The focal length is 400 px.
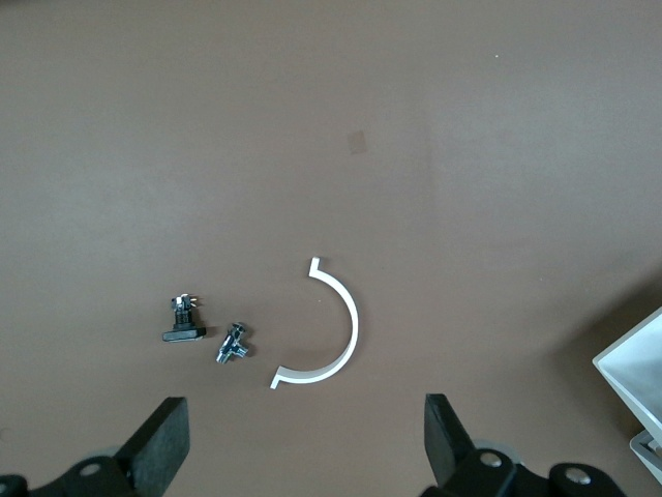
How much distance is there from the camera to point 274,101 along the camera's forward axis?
546 millimetres

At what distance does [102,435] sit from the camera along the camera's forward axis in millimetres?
606

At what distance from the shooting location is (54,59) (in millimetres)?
556

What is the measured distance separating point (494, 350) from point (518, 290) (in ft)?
0.30

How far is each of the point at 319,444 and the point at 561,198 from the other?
1.600 feet

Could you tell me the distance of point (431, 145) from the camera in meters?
0.54

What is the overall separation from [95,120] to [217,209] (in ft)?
0.70

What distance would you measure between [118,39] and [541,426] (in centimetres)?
80.5

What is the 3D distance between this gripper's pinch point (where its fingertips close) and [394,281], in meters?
0.41

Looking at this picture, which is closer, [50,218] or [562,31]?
[562,31]

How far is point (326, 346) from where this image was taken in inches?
22.60

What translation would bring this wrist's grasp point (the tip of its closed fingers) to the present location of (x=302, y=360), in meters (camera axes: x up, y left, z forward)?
(-0.093, 0.035, 0.413)

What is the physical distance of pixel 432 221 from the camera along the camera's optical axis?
0.55 meters

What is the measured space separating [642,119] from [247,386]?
65.2 centimetres

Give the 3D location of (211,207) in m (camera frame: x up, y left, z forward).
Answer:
(0.064, 0.173, 0.564)

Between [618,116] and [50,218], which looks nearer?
[618,116]

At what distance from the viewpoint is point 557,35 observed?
0.52 metres

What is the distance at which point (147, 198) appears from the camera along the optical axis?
56.8cm

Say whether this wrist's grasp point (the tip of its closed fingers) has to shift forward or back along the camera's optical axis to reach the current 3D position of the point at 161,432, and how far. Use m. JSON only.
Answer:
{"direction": "back", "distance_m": 0.037}

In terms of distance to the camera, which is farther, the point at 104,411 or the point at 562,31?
the point at 104,411

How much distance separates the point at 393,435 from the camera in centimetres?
58.2

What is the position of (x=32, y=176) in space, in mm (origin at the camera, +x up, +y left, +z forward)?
(110, 436, 574)

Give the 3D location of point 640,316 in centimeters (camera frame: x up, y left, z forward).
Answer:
(-8.7, -42.2, 54.7)

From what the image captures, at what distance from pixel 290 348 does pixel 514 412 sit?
33.4 centimetres

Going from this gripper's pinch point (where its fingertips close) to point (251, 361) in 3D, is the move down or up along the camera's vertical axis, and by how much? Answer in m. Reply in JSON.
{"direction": "down", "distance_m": 0.096}
